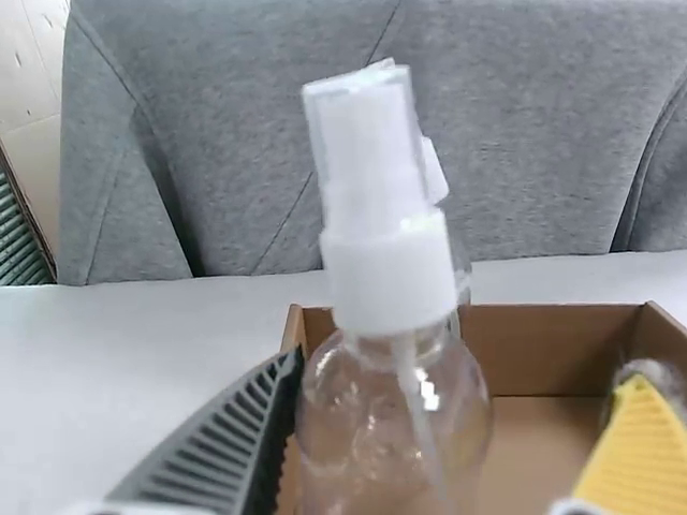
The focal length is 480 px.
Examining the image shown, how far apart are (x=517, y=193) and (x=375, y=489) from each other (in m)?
0.313

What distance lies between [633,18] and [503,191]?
5.37 inches

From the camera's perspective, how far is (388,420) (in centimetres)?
9.4

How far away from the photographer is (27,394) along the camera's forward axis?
0.295 m

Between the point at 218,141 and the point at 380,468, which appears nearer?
the point at 380,468

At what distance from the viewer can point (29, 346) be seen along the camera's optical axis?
0.338 meters

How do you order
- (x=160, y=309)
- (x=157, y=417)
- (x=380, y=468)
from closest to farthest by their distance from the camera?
(x=380, y=468)
(x=157, y=417)
(x=160, y=309)

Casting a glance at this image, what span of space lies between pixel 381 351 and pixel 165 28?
0.291m

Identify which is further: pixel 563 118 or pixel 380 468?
pixel 563 118

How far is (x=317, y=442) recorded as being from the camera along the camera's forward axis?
0.101 meters

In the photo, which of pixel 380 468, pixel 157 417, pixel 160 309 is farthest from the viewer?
pixel 160 309

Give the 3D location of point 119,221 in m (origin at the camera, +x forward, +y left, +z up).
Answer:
(0.385, 0.178, 0.031)

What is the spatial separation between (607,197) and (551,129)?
77 millimetres

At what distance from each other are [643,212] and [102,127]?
0.417m

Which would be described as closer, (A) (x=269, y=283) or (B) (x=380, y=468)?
(B) (x=380, y=468)

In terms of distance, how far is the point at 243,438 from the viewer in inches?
3.62

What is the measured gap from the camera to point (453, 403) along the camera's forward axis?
0.317 ft

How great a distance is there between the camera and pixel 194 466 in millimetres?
83

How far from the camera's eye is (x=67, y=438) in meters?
0.265

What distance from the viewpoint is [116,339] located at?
0.340 meters

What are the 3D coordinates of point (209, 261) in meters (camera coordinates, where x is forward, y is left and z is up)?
(0.420, 0.117, 0.000)

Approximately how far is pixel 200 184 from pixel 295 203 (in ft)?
0.241

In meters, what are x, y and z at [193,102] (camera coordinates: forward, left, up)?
(0.326, 0.101, 0.106)
